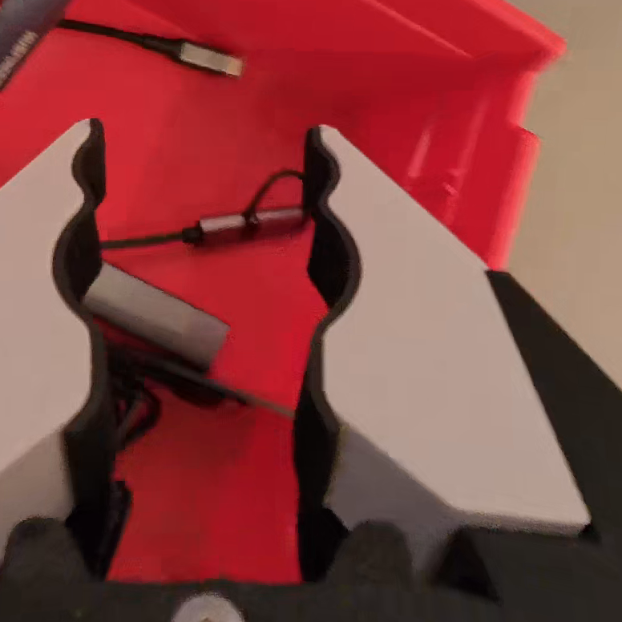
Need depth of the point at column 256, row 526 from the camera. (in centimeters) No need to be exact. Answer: 26cm or so.
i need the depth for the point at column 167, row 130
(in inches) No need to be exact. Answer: The point at column 167, row 130 sits about 10in away.
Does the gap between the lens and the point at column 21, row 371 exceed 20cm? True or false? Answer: False.
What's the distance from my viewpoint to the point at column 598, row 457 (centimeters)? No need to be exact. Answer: 8cm from the camera.
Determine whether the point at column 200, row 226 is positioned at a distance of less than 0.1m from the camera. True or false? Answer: False.
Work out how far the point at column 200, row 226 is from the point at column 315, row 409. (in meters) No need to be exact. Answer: Best guess: 0.19m.
